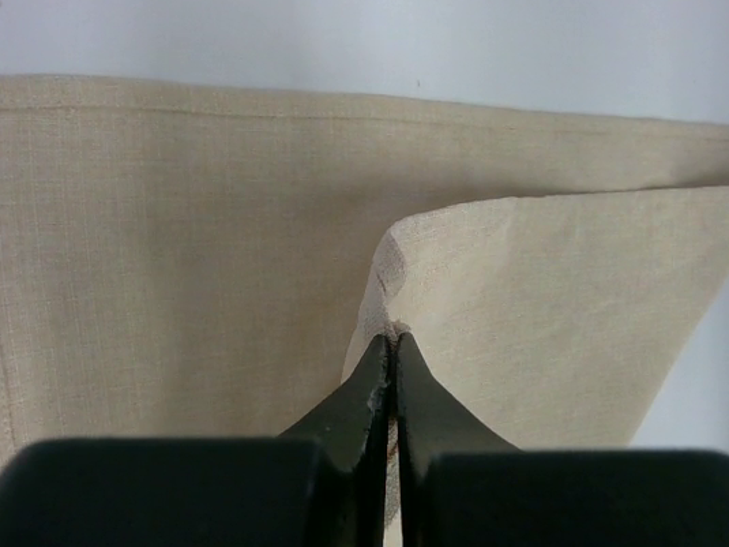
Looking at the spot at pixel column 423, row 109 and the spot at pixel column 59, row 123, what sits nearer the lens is the spot at pixel column 59, row 123.
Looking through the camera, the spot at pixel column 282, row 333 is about 23 centimeters away.
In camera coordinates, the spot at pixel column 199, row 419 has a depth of 22 centimeters.
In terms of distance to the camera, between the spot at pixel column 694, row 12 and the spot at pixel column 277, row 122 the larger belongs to the spot at pixel column 694, row 12.
